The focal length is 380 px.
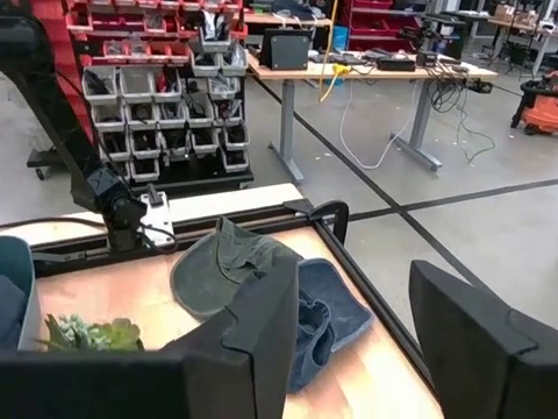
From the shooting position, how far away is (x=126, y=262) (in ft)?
2.34

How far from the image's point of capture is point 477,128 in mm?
3937

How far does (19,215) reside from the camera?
89.45 inches

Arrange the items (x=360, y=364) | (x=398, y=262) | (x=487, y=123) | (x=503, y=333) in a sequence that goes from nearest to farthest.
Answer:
(x=503, y=333) < (x=360, y=364) < (x=398, y=262) < (x=487, y=123)

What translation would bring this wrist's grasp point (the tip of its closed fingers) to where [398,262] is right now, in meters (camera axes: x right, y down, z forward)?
(0.654, 0.279, 1.955)

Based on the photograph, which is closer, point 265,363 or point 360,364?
point 265,363

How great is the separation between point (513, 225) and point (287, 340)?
2.83 m

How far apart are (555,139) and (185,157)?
152.51 inches

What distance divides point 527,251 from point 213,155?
6.860 ft

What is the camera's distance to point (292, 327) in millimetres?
91

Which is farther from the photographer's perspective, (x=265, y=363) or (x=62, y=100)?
(x=62, y=100)

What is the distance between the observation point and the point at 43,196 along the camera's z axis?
2455mm

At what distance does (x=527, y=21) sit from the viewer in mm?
5278

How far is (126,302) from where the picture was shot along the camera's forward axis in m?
0.63

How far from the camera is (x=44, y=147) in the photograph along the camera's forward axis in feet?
9.03

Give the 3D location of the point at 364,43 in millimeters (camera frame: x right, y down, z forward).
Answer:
(1206, -2324, 5174)

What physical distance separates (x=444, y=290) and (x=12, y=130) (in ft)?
12.90

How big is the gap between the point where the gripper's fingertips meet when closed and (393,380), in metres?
0.48

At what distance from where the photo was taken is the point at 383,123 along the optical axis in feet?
13.00

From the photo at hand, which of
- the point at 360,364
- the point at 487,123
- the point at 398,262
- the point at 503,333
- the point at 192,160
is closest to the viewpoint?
the point at 503,333

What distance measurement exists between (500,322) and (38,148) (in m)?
3.22

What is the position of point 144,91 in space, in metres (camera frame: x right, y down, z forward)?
(-0.762, -0.676, 2.233)

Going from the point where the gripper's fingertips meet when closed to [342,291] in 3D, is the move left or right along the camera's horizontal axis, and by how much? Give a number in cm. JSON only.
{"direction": "right", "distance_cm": 8.6}

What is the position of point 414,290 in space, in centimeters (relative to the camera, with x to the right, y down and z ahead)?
(3.6, 2.2, 9.7)

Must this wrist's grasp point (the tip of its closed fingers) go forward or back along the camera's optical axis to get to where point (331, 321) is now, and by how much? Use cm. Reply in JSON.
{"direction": "forward", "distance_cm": 46.5}

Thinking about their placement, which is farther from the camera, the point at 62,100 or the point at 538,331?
the point at 62,100

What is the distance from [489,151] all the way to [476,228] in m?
1.48
